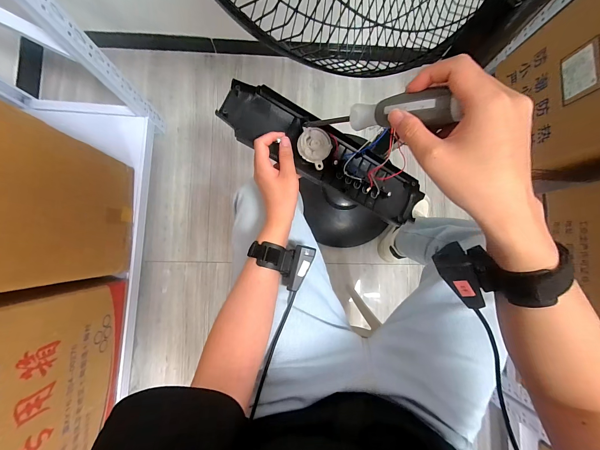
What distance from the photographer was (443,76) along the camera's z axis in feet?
0.69

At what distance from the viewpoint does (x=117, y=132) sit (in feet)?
2.76

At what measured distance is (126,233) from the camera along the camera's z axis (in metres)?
0.80

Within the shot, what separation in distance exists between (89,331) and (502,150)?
856 millimetres

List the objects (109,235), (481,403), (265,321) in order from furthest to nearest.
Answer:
(109,235)
(481,403)
(265,321)

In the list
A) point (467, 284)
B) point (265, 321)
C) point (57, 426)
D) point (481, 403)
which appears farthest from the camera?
point (57, 426)

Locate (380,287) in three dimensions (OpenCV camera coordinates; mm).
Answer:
(290, 227, 996)

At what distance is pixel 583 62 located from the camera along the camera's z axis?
0.70 meters

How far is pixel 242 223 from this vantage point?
0.47 meters

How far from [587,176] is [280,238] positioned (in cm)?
87.7

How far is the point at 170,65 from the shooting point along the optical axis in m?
1.04

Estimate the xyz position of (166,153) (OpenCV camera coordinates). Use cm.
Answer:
(-48.8, -26.2, 100.7)

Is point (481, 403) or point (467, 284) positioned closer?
point (467, 284)

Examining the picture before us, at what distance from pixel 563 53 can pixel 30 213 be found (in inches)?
53.01

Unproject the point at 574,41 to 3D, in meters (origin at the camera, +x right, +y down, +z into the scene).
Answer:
(0.730, -0.487, 0.729)

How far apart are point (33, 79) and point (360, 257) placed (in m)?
1.32

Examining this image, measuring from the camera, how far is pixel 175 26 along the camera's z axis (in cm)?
95.1

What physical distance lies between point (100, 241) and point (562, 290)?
87.6 centimetres

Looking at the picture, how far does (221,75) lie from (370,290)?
98.6 cm

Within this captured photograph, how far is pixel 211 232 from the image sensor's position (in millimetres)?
991

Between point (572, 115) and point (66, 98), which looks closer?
point (572, 115)

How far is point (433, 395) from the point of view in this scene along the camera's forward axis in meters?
0.42

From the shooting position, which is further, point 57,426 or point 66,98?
point 66,98
